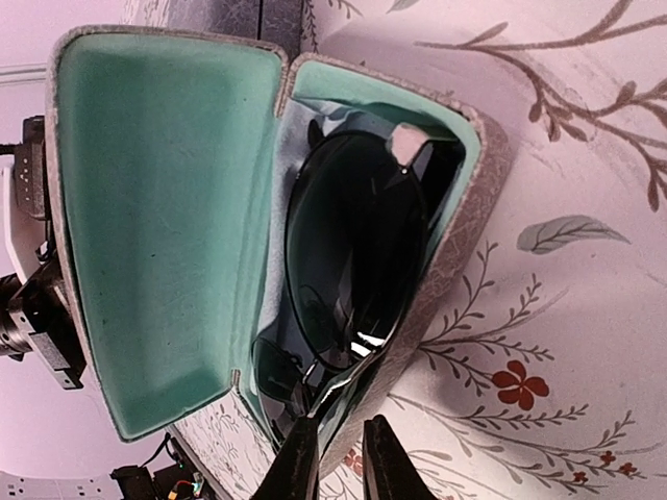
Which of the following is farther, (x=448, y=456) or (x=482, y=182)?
(x=448, y=456)

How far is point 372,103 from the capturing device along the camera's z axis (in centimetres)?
8.3

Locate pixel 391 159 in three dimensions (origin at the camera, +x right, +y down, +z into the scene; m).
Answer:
(0.013, -0.020, 0.079)

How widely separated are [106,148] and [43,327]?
0.127 m

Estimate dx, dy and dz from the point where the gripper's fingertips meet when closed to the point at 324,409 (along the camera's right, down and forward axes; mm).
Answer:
(-5, -1, 12)

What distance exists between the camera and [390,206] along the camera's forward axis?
0.081 m

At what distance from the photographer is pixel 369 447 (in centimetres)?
7.3

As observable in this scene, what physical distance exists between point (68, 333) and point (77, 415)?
2.017ft

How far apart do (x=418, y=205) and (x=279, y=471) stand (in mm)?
64

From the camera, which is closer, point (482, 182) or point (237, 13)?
point (482, 182)

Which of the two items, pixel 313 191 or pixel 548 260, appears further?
pixel 313 191

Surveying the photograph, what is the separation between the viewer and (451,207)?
2.68 inches

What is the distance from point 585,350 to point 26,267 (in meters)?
0.241

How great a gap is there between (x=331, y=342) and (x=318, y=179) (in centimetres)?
4.7

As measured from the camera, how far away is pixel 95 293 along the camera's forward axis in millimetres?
94

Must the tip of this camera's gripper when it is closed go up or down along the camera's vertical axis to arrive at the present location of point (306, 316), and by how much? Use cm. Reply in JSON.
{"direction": "up", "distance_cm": 3.1}

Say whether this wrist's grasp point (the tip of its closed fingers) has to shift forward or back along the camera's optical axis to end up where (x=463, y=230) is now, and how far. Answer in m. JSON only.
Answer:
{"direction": "back", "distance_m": 0.021}

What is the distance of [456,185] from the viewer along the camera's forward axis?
0.066 m

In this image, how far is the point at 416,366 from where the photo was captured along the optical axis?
0.100 metres

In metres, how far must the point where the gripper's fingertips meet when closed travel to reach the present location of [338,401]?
0.010

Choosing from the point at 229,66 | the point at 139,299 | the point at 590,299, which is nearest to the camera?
the point at 590,299

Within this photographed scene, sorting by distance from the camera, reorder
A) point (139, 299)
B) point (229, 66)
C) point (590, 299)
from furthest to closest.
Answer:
1. point (139, 299)
2. point (229, 66)
3. point (590, 299)

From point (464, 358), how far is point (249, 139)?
0.091 metres

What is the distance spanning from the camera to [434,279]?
79 mm

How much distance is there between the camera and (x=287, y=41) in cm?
11.2

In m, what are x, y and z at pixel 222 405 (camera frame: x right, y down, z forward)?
(-0.090, 0.126, 0.256)

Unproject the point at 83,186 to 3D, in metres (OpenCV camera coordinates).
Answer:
(-0.066, -0.016, 0.076)
